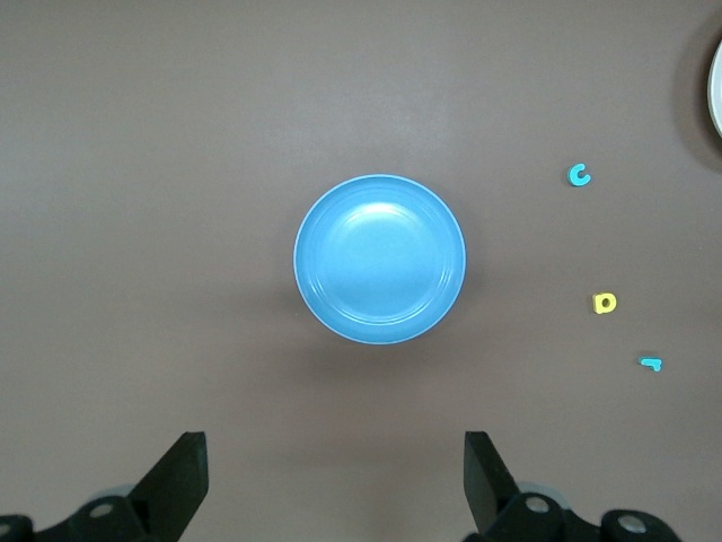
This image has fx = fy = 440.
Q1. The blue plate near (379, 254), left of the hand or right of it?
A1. Right.

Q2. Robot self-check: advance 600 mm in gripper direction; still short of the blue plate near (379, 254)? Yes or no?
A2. No.

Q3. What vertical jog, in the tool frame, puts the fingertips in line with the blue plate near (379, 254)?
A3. Up: 56 mm.

